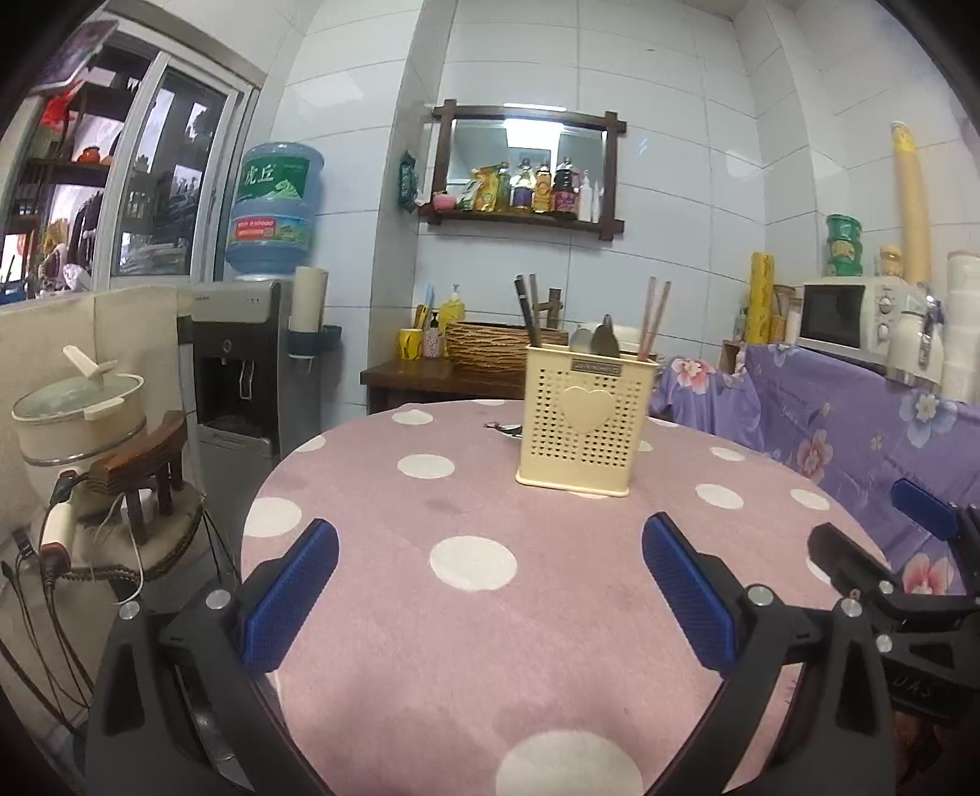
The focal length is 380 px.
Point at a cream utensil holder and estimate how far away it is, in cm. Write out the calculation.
Position in the image: (583, 401)
Edges: (525, 412), (641, 429)
Apparent size = √((641 - 525)² + (429 - 412)²) = 117 px
Physical size ≈ 13.0 cm
Distance = focal length · physical size / apparent size = 380 · 13.0 / 117 = 42.2 cm
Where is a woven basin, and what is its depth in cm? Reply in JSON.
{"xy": [478, 346], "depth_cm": 103.6}
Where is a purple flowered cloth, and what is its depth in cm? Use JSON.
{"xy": [770, 413], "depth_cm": 95.9}
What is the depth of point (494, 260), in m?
1.37
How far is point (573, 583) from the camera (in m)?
0.26
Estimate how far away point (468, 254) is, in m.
1.37
